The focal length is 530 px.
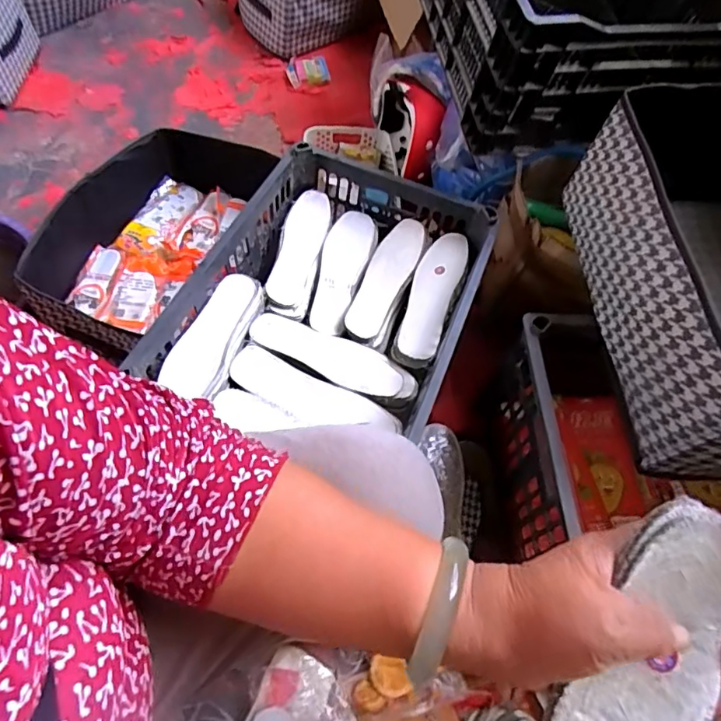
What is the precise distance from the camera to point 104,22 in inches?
57.48

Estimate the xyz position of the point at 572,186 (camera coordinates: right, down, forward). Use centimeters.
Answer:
(29.0, -24.5, 73.3)

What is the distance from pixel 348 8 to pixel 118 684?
1.539 m

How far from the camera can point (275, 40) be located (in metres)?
1.334

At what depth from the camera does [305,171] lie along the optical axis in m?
0.828

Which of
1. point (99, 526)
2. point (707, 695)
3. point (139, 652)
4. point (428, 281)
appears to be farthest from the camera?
point (428, 281)

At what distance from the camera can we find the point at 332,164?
821 mm

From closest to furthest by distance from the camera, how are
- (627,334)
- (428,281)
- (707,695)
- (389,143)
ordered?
(707,695), (627,334), (428,281), (389,143)

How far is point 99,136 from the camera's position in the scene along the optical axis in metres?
1.195

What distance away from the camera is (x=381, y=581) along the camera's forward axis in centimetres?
28.8

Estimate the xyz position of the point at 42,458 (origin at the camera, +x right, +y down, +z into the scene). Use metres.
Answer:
(-0.126, 0.038, 0.206)

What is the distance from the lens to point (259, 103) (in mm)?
1277

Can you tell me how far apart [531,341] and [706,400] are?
0.205 metres

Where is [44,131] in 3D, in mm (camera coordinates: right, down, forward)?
(-774, -563, 1202)

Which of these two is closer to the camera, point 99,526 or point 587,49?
point 99,526

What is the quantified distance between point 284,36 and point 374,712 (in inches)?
56.61

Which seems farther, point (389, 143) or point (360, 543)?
point (389, 143)

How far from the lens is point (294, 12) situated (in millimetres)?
1257

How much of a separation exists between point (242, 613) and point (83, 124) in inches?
52.71

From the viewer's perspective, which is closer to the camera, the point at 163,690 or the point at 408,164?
the point at 163,690

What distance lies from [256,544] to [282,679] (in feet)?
1.639

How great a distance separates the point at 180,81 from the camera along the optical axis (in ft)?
4.247

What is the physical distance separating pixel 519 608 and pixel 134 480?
19.7 centimetres
